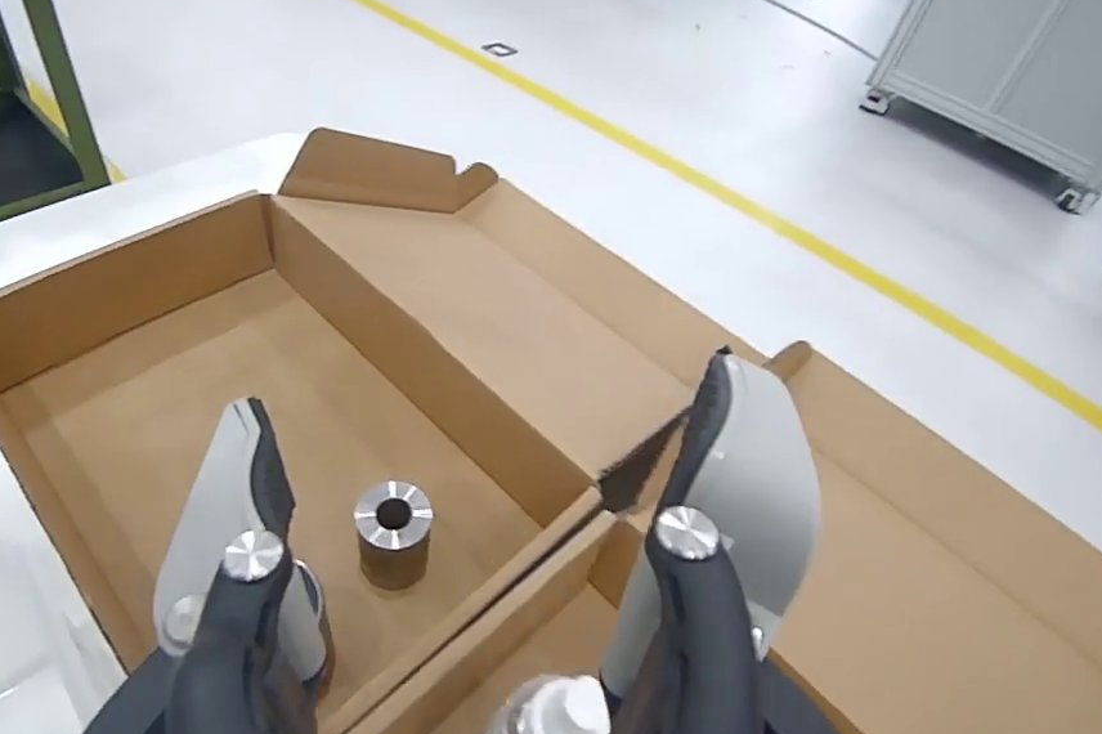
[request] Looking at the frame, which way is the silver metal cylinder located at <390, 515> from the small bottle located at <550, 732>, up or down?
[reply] up
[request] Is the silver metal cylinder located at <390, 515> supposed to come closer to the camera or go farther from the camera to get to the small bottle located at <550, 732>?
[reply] closer
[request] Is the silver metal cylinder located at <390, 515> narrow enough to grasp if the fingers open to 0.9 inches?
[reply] no
